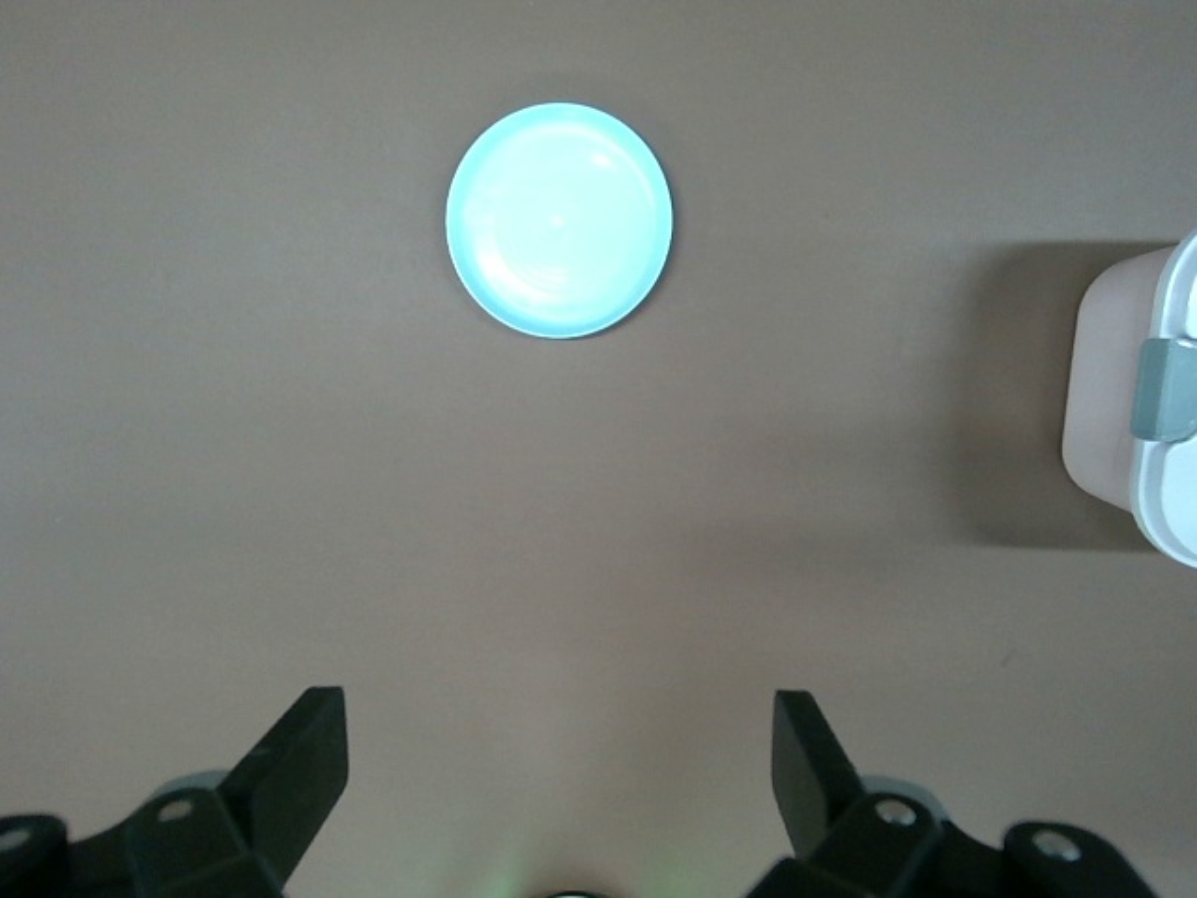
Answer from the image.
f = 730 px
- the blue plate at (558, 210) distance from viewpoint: 60 centimeters
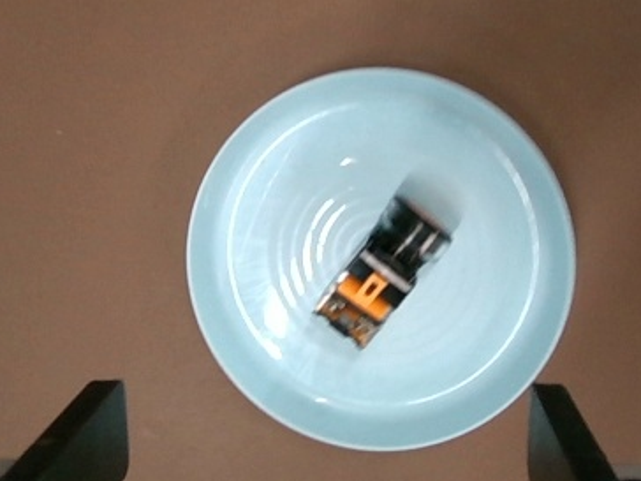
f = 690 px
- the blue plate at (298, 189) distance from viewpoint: 34 centimeters
